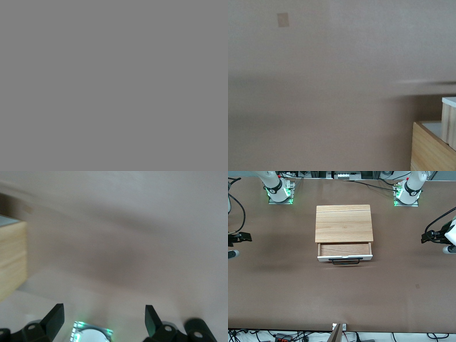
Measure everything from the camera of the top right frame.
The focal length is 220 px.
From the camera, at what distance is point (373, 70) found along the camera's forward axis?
1.747ft

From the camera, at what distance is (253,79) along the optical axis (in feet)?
1.69

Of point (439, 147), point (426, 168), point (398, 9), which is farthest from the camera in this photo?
point (398, 9)

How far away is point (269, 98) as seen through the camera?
1.719 feet

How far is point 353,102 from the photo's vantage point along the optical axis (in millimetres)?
541

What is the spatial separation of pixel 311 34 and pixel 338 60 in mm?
84

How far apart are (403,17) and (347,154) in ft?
1.18

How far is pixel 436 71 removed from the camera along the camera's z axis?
54.5cm

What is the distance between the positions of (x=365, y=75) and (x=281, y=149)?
0.28 m

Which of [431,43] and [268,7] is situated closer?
[268,7]

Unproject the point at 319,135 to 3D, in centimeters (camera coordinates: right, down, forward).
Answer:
(-5.5, 12.3, 54.8)

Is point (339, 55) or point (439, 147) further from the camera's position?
point (339, 55)

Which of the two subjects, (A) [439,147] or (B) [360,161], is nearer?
(A) [439,147]

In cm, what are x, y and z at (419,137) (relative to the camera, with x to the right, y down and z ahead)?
(18.2, 12.4, 52.1)

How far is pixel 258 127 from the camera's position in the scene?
0.53m

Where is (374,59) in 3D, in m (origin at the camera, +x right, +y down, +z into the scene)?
(0.076, -0.060, 0.529)

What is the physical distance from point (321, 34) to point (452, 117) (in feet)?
1.06

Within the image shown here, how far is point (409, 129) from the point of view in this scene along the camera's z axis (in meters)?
0.56

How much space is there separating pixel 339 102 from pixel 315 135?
0.10 meters

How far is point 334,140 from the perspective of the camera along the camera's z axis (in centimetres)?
55.3

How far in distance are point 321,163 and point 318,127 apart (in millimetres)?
98

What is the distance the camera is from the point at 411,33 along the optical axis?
20.70 inches

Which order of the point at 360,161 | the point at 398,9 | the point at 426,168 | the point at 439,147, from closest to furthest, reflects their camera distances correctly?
the point at 439,147 < the point at 426,168 < the point at 398,9 < the point at 360,161
